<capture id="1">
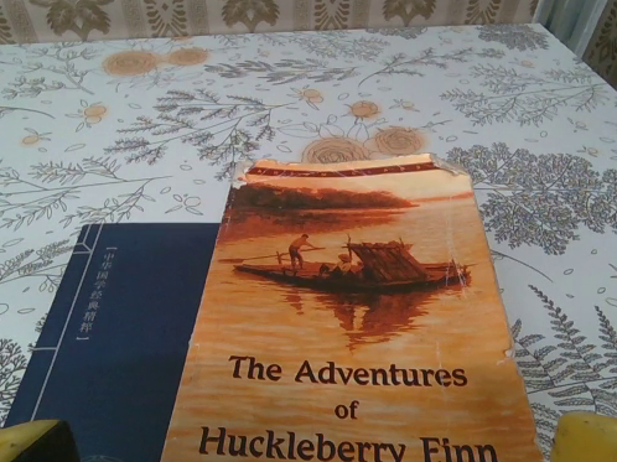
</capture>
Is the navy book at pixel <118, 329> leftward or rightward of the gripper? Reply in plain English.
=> Looks like left.
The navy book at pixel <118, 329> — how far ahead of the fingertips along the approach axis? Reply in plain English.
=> 3.4 inches ahead.
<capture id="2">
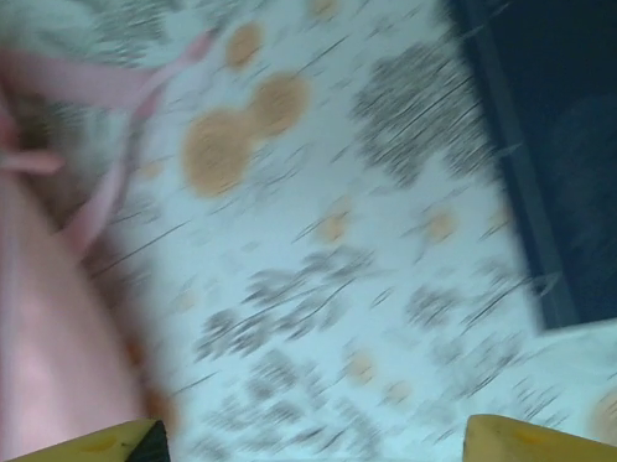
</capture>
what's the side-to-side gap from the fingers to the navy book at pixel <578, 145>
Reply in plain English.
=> Looks like 3.7 inches to the right.
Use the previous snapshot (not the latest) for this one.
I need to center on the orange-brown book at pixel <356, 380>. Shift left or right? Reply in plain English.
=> Pretty sure it's right.
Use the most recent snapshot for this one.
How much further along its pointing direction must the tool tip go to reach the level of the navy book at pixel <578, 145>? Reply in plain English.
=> Around 3.9 inches forward.
